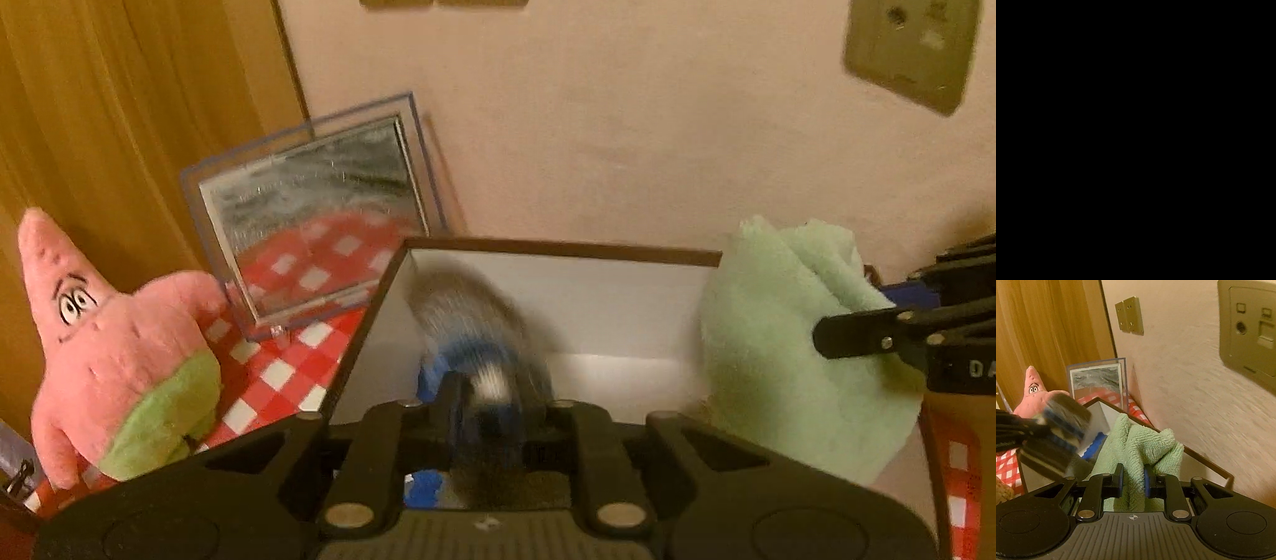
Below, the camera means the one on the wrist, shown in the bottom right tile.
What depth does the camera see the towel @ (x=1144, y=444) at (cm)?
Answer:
Approximately 13.3 centimetres.
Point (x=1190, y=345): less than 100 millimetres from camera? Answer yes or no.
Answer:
No.
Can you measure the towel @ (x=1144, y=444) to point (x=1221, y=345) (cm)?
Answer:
It comes to 12.4 centimetres.
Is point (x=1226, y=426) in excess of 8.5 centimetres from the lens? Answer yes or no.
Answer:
Yes.
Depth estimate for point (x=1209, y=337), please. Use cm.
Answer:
Roughly 14.9 centimetres from the viewpoint.
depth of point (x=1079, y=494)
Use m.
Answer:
Maybe 0.079 metres.
